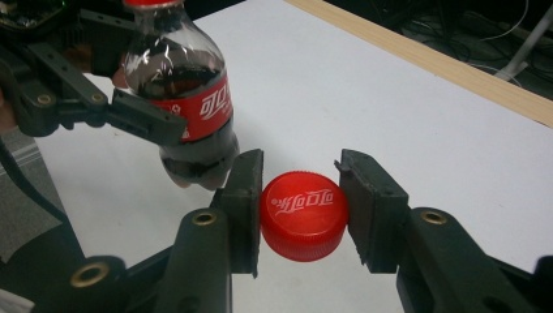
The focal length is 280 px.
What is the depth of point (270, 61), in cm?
45.0
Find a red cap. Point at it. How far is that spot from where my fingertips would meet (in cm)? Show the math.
Where the fingertips would meet: pixel (298, 172), depth ≈ 11.2 cm
Red cap: pixel (304, 202), depth ≈ 9.0 cm
Ahead = object depth - fingertip depth = 9.0 - 11.2 = -2.2 cm
Right of the fingertips ≈ 0.0 cm
Down from the fingertips ≈ 0.8 cm
Distance = √(ahead² + right² + down²) = √((-2.2)² + 0.0² + 0.8²) = 2.3 cm
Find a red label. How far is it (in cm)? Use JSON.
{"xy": [206, 107], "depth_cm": 17.2}
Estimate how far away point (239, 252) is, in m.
0.078
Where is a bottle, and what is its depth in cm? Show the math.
Pixel: (175, 68)
Edge pixels: (146, 98), (227, 84)
Size in the image = √((227 - 146)² + (98 - 84)²) = 82 px
Real size ≈ 4.8 cm
Depth = focal length × real size / size in the image = 280 × 4.8 / 82 = 16.4 cm
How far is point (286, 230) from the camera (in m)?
0.083
